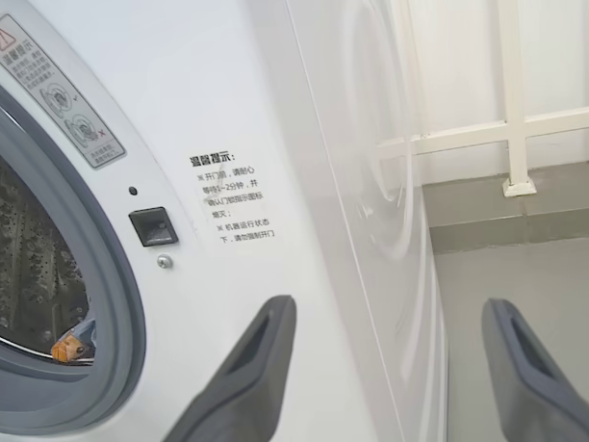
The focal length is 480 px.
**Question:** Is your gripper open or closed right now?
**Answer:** My gripper is open.

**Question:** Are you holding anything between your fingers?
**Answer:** No, nothing.

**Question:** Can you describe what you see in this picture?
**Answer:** A white front-loading washing machine with its round opening at the left and Chinese text on its front stands beside a grey floor and a pale railing, with two grey gripper fingers in the foreground.

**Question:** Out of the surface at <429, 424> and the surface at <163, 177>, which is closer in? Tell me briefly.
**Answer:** The surface at <163, 177>, it seems.

